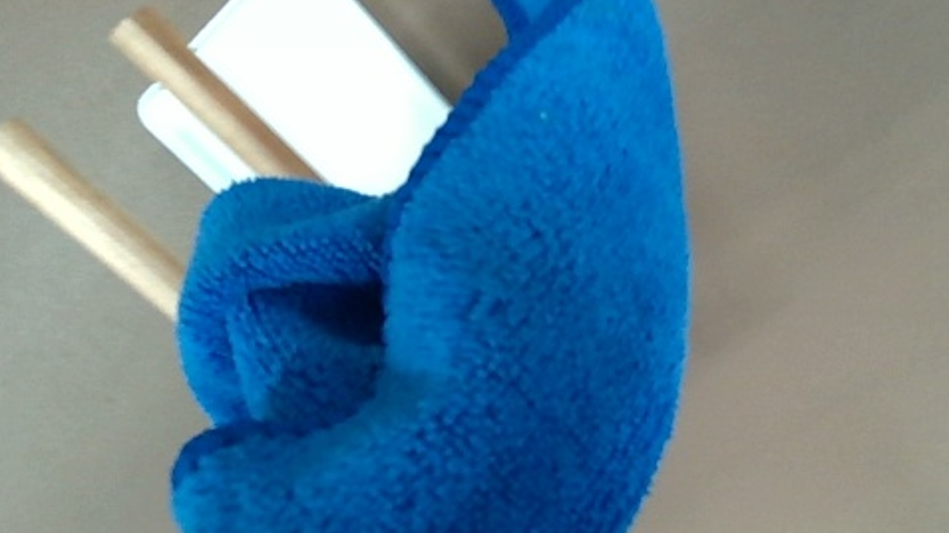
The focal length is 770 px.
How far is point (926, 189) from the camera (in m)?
0.35
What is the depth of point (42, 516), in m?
0.45
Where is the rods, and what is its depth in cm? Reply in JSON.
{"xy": [74, 203], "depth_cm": 21.9}
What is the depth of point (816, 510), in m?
0.44
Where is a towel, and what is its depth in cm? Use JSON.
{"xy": [476, 418], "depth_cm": 8.5}
